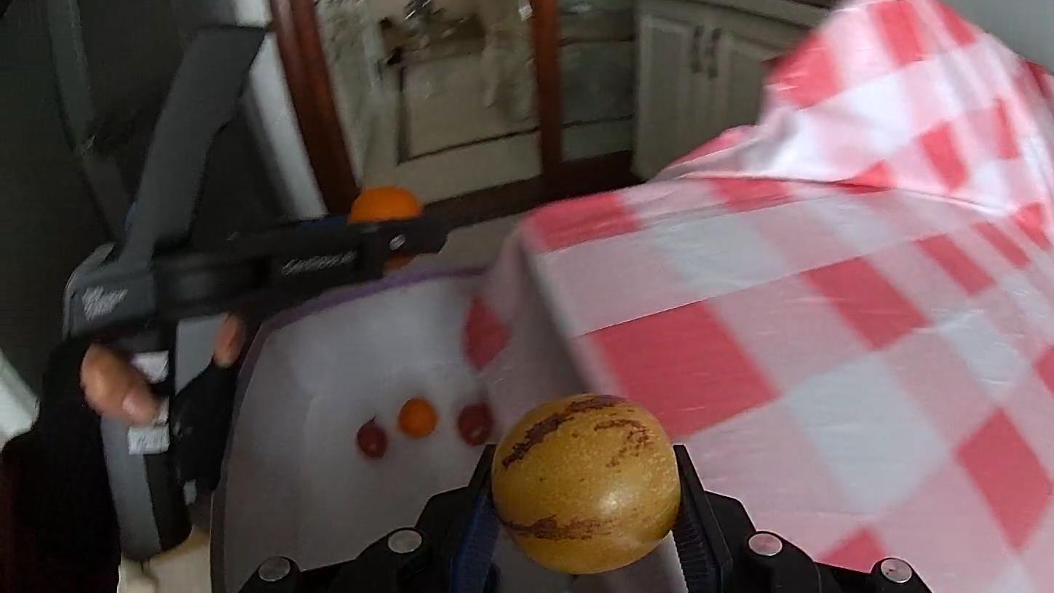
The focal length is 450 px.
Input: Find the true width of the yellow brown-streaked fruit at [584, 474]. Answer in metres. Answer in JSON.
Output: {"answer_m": 0.040}
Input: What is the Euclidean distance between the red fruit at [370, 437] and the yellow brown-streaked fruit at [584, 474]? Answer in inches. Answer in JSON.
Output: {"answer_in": 14.4}
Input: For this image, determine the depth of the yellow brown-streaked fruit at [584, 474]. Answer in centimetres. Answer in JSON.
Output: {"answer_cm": 8.7}
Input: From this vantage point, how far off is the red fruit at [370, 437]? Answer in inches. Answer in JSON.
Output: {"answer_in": 15.2}
